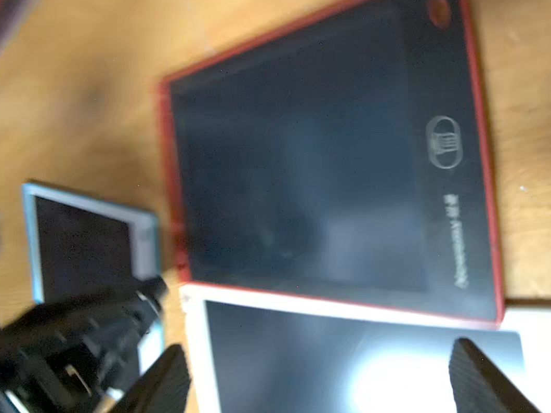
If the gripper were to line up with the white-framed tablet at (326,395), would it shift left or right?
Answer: Right
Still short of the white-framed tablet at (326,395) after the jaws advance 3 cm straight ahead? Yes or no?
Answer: Yes
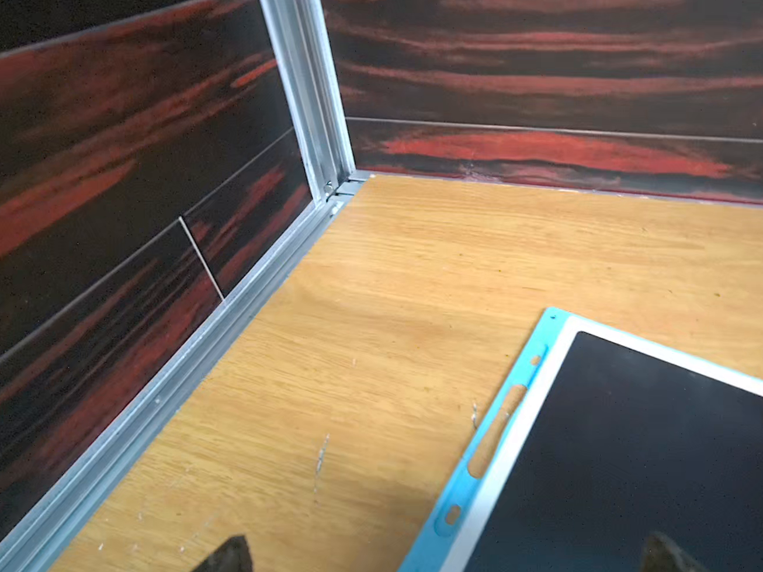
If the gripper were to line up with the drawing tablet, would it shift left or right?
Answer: Right
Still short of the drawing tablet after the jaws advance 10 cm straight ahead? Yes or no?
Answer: No
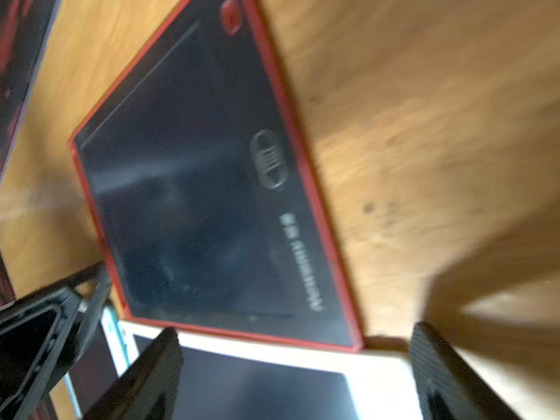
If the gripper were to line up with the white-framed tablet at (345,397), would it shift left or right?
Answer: Right
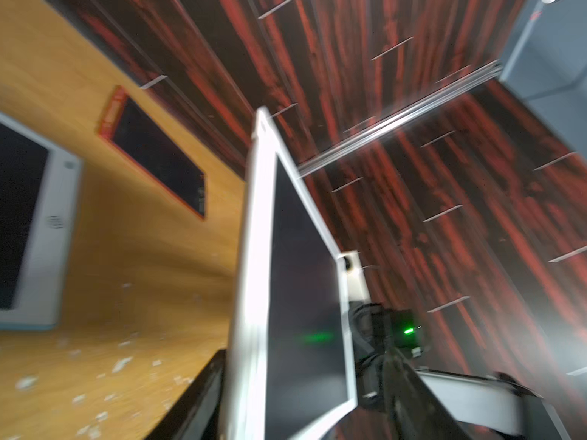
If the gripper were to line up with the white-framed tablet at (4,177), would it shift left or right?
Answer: Left
